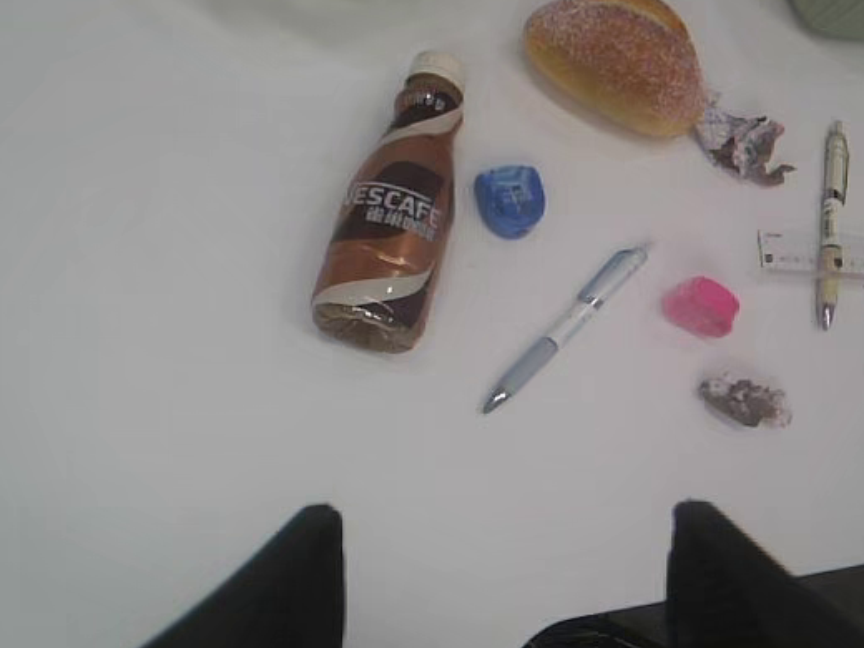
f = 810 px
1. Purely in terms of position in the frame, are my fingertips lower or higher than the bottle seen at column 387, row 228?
Lower
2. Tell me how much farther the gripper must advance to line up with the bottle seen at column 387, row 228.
11.3 in
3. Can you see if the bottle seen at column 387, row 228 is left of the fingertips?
Yes
